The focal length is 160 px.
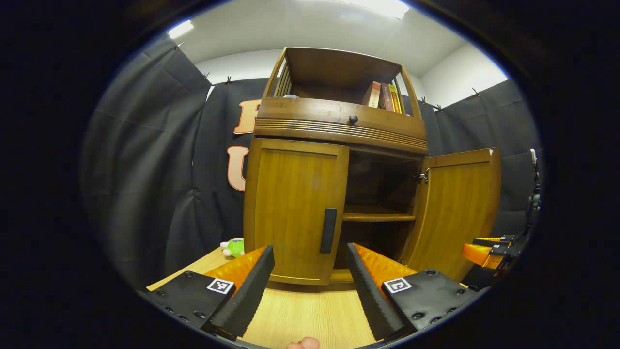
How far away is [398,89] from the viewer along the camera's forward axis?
562 mm

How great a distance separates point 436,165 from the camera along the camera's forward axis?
0.343 metres

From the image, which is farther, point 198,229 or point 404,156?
point 198,229

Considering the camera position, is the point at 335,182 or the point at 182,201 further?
the point at 182,201

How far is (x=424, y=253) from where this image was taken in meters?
0.321

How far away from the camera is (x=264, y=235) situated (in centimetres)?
41.5

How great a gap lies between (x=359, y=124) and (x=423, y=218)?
39.1 cm

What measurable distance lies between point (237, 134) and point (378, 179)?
93.2cm

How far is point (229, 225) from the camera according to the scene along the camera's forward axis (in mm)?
967

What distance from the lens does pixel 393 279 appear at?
0.072 metres

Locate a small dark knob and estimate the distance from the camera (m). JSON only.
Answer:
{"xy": [353, 118], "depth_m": 0.406}

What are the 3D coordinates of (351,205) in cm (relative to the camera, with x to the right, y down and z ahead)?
(19.2, 14.8, 67.6)

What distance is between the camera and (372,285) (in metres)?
0.071

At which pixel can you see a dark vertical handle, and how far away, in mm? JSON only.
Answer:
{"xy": [328, 230], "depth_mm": 388}

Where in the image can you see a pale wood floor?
(310,315)

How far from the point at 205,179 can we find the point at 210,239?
0.500m

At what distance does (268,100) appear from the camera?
1.468 ft

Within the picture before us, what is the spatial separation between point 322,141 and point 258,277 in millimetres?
402

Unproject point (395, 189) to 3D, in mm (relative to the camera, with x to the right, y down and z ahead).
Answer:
(379, 63, 610)

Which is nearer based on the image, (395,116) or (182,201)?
(395,116)
